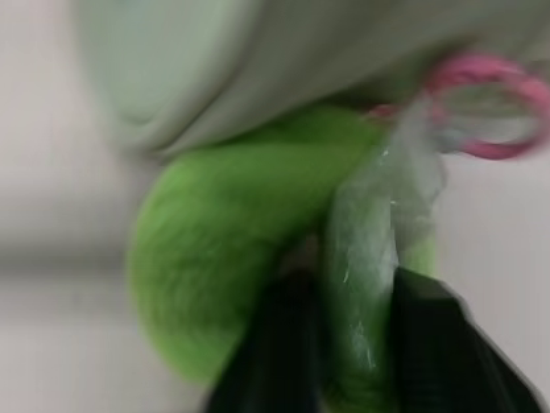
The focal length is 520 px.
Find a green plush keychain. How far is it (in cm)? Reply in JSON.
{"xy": [228, 230], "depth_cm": 8.4}
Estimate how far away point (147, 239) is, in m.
0.087
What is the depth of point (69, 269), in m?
0.091
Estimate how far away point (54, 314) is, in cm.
8.9
